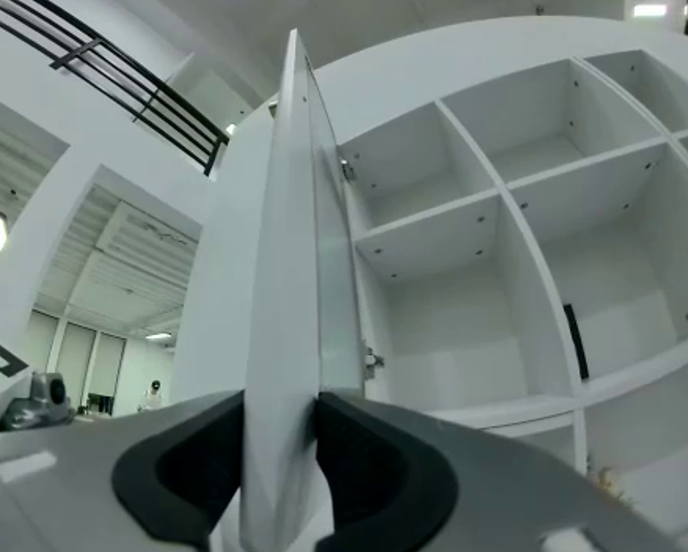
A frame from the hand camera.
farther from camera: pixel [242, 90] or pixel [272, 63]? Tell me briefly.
Of pixel [242, 90] and pixel [272, 63], the more distant from the viewpoint is pixel [272, 63].
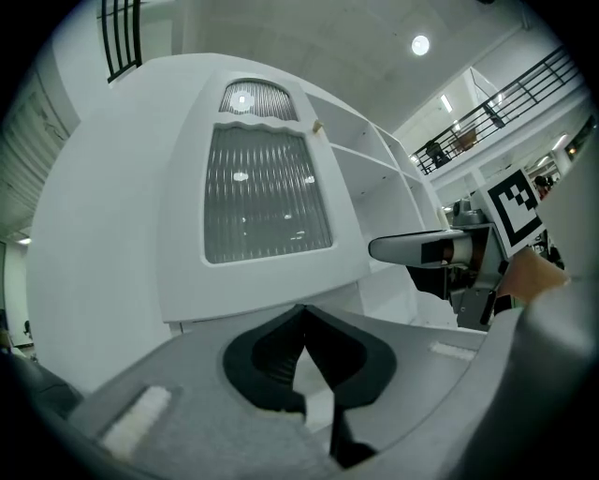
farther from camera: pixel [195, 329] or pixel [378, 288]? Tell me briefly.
Of pixel [195, 329] and pixel [378, 288], the more distant from the viewpoint is pixel [378, 288].
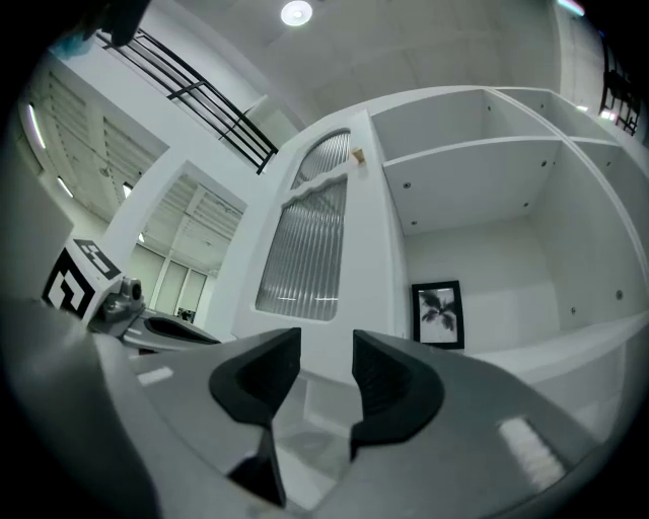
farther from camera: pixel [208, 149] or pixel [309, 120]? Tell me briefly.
Of pixel [208, 149] and pixel [309, 120], the more distant from the viewpoint is pixel [309, 120].
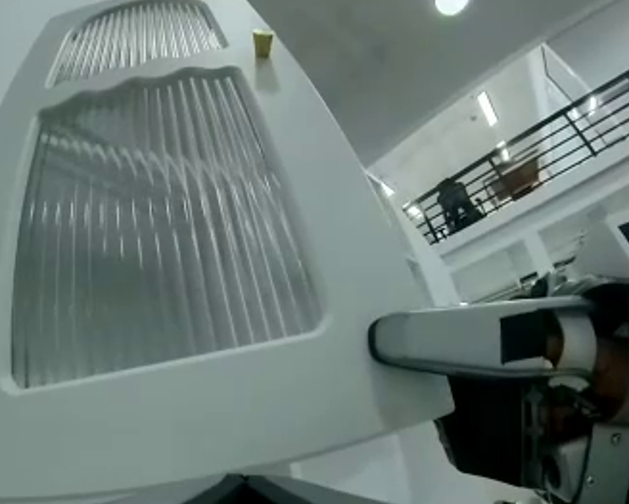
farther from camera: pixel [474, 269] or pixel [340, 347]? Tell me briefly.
Of pixel [474, 269] and pixel [340, 347], the more distant from the viewpoint is pixel [474, 269].
